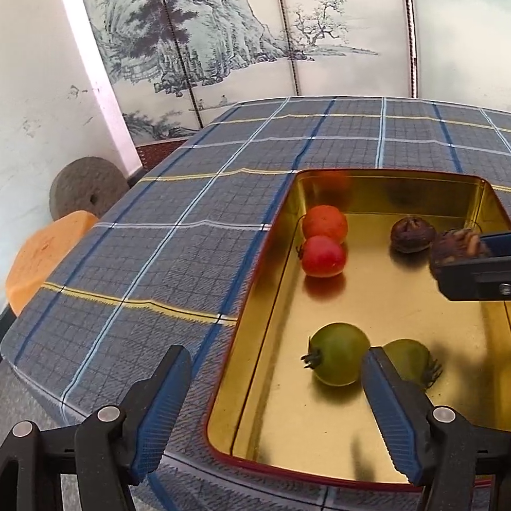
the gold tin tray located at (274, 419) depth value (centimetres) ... 17.1
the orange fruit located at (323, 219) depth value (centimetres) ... 24.6
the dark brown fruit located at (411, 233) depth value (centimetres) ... 23.1
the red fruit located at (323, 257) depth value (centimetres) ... 22.3
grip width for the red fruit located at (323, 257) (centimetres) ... 3.4
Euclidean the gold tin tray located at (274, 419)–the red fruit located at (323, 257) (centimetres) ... 11.5
